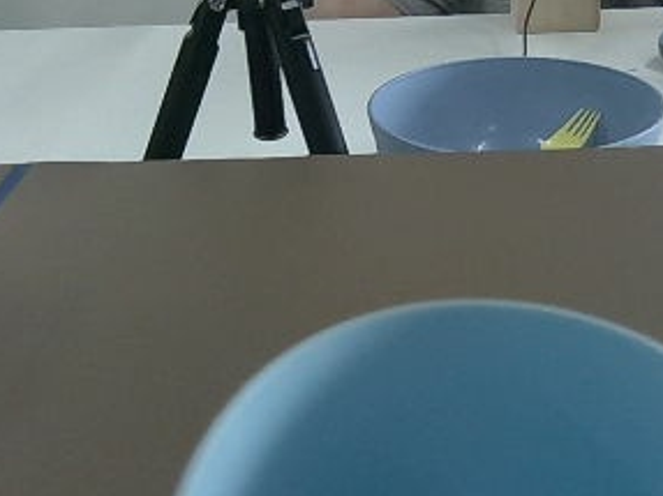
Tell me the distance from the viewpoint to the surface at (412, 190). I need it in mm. 573 mm
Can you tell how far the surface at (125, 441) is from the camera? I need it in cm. 39.7 cm
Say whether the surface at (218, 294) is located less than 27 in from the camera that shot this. yes
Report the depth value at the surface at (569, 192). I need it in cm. 55.7 cm
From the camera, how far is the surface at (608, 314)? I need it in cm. 45.0 cm
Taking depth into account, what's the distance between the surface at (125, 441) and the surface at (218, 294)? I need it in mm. 106 mm
